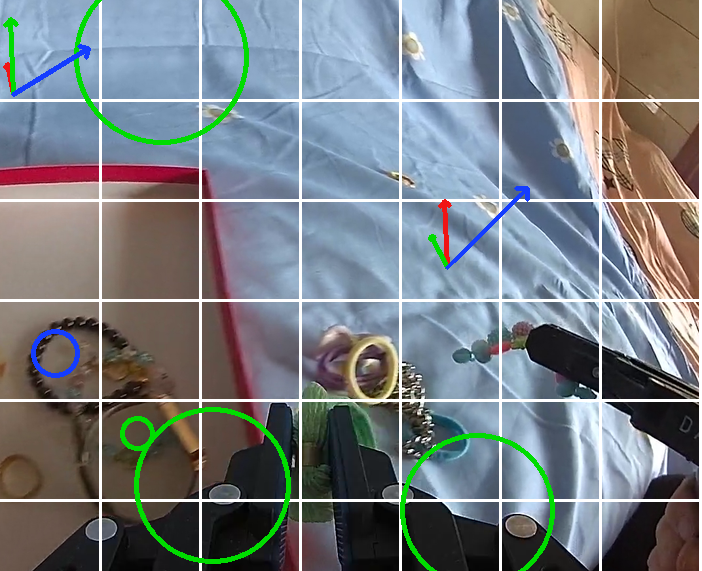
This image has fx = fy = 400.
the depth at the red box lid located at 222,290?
roughly 22.5 centimeters
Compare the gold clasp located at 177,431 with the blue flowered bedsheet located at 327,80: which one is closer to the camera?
the gold clasp
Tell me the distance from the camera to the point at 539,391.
roughly 29.7 centimeters
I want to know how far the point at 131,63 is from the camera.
roughly 35.6 centimeters
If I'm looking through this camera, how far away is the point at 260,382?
roughly 21.8 centimeters
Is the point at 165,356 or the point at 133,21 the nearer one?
the point at 165,356
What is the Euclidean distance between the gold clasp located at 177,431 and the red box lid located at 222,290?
roughly 9.2 centimeters
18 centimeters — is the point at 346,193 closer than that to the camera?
no
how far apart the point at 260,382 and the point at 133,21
roughly 43.3 centimeters
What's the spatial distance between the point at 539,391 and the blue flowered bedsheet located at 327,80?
roughly 43.5 centimeters
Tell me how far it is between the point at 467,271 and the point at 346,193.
roughly 13.2 centimeters
